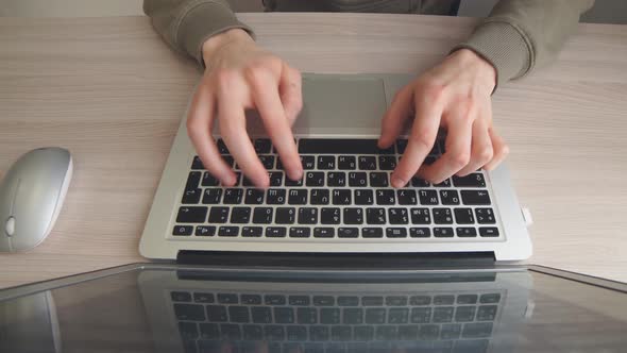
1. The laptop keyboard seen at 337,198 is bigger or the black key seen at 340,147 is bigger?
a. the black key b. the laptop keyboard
b.
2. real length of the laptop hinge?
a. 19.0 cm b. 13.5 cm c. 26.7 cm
c.
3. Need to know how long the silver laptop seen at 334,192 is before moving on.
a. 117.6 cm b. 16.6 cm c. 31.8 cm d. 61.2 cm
c.
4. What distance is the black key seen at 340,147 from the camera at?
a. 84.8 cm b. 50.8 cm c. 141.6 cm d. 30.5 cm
b.
